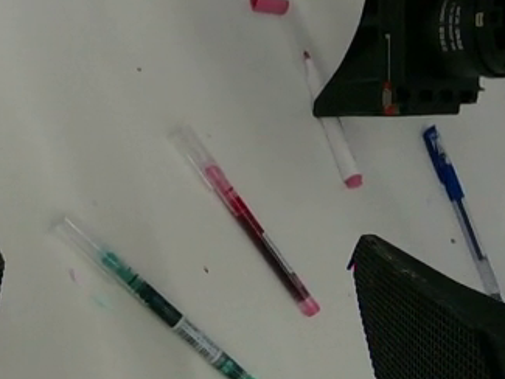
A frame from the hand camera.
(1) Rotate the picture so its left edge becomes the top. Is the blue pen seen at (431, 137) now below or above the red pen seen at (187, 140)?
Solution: Below
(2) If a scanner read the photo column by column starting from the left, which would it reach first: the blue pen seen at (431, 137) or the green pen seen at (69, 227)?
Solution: The green pen
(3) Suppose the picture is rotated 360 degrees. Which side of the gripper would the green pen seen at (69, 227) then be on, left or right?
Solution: Left
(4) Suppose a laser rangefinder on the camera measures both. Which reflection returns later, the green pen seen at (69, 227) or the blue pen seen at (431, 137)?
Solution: The blue pen
